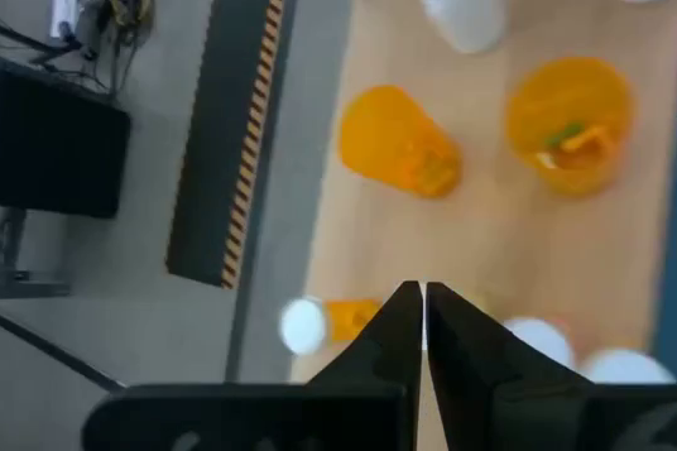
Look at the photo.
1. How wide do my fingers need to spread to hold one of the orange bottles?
approximately 42 mm
